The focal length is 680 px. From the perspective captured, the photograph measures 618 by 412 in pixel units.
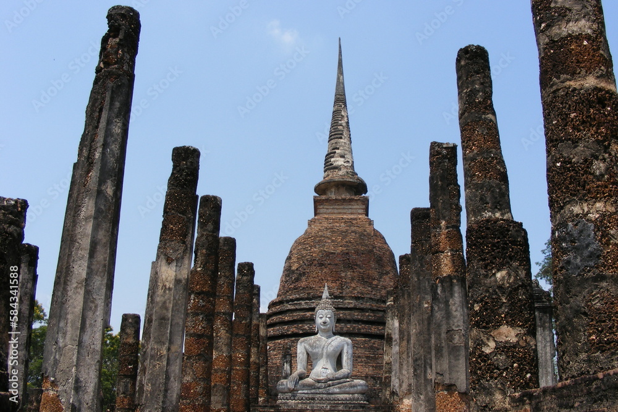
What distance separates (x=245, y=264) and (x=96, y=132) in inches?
408

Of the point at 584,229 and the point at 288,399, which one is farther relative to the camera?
the point at 288,399

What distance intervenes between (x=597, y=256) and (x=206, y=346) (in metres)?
7.98

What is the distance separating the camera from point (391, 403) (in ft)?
50.4

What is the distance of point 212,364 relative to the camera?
41.0 feet

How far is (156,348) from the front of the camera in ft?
31.3

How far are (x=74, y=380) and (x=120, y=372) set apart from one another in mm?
8657

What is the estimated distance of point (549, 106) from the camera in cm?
571

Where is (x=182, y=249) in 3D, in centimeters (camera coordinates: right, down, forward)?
(-193, 67, 1028)

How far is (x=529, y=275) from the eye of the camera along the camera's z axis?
639 cm

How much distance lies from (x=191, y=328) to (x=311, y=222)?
13900 millimetres

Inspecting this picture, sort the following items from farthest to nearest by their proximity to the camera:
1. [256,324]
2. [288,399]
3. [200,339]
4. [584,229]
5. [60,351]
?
[256,324] → [288,399] → [200,339] → [60,351] → [584,229]

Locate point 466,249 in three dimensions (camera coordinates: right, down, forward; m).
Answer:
(1.53, 0.42, 6.57)

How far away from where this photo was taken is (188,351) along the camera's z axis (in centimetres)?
1164

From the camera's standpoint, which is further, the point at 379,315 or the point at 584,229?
the point at 379,315

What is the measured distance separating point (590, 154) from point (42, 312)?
27915 millimetres

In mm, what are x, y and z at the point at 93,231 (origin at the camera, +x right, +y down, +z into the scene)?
(-2107, 247, 6605)

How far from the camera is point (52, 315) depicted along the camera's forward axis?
20.7ft

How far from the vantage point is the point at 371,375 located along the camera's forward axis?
2089 cm

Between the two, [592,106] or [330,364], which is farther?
[330,364]

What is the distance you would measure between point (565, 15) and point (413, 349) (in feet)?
22.9

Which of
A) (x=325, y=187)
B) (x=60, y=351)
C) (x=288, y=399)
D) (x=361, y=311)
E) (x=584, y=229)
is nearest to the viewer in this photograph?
(x=584, y=229)

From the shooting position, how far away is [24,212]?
214 inches
